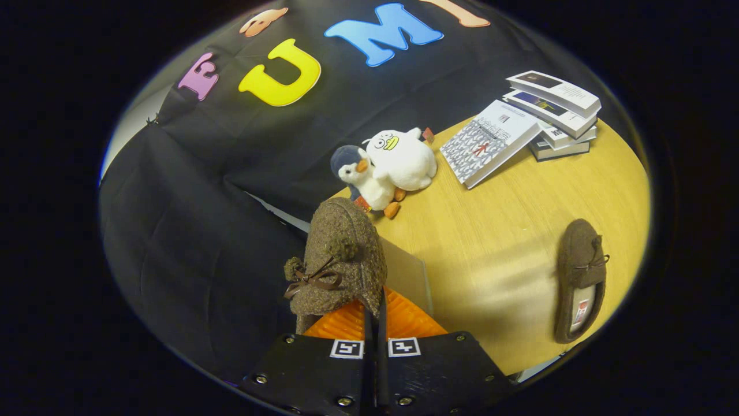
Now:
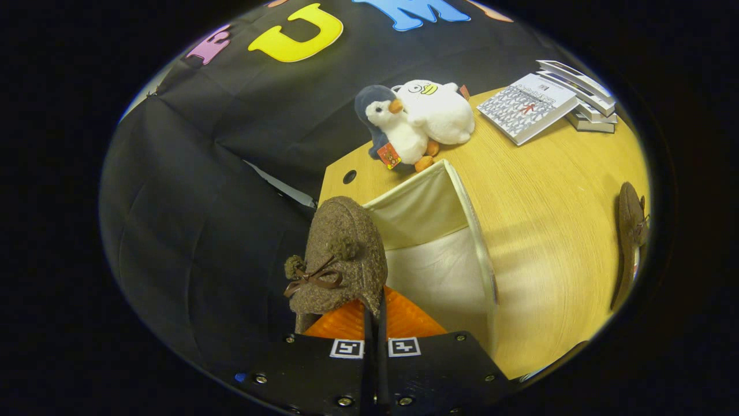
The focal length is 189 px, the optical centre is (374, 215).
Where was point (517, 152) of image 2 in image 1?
[467, 196]
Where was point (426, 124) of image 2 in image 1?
[389, 177]
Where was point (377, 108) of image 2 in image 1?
[347, 171]
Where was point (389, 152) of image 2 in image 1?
[361, 203]
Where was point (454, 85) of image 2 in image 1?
[417, 131]
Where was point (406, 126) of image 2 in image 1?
[373, 181]
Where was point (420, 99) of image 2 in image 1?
[383, 155]
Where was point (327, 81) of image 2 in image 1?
[314, 126]
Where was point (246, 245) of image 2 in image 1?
[257, 267]
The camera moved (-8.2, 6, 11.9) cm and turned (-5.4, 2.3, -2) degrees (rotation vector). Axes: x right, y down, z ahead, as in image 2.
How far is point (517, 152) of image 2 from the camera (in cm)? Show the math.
Match in image 1: (467, 196)
Lens distortion: too large to triangulate
Depth ≈ 27.3 cm
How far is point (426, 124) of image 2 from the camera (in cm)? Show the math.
Match in image 1: (389, 177)
Lens distortion: too large to triangulate
Depth ≈ 32.6 cm
